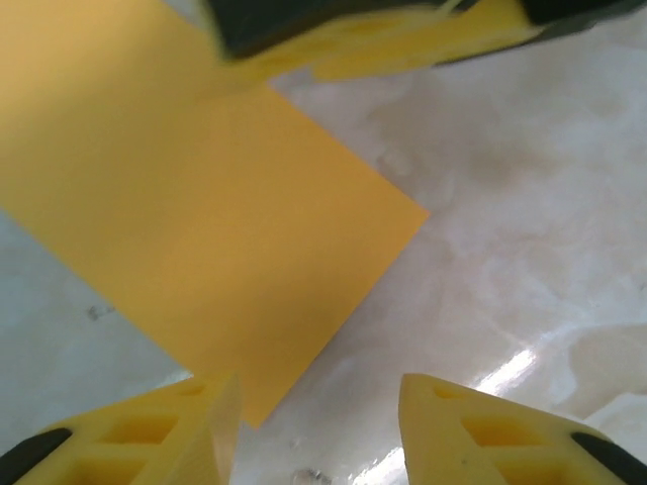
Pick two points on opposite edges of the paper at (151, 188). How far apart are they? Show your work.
Real span ≈ 8.5 cm
Edge pixels: (81, 276), (227, 95)
Span in pixels = √((227 - 81)² + (276 - 95)²) = 233 px
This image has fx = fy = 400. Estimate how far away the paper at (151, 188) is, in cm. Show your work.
Distance from the camera = focal length · real span / span in pixels = 400 · 8.5 / 233 = 14.6 cm
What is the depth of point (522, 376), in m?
0.137
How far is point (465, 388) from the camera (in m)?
0.081
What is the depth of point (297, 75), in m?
0.148
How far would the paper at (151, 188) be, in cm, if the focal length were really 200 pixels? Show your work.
Distance from the camera = focal length · real span / span in pixels = 200 · 8.5 / 233 = 7.3 cm
